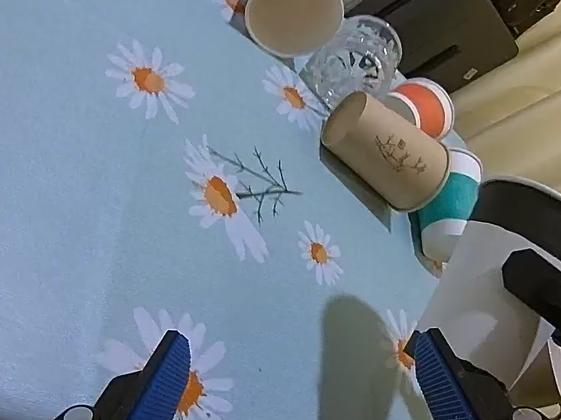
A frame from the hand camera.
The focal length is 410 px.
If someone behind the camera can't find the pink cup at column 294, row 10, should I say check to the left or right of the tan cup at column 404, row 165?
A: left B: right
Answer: A
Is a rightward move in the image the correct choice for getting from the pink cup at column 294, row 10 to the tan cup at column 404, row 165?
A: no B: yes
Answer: B
